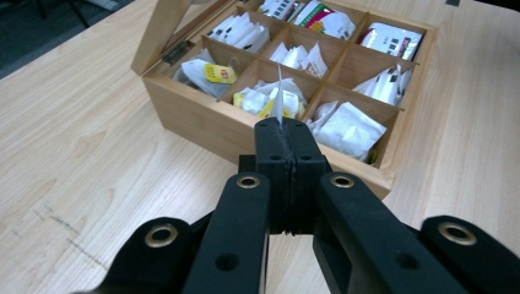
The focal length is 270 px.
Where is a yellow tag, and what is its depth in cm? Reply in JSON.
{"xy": [221, 75], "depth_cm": 26.2}
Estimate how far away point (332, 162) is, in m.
0.192
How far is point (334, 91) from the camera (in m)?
0.243
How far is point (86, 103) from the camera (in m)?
0.322
